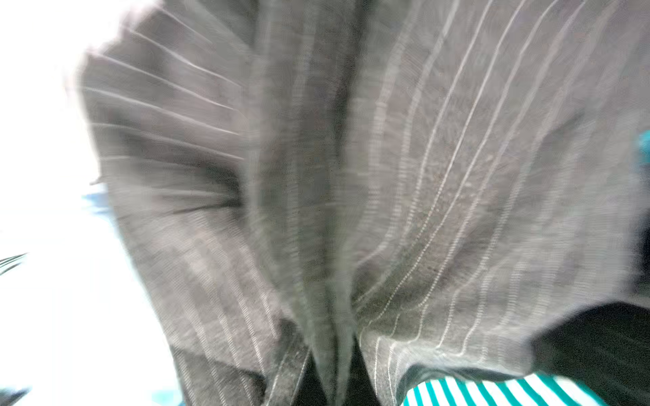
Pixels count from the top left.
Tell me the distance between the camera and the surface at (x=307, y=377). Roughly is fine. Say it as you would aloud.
Six centimetres.
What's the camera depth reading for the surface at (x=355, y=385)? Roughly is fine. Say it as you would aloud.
Six centimetres.
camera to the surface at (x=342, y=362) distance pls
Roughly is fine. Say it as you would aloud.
Seven centimetres.
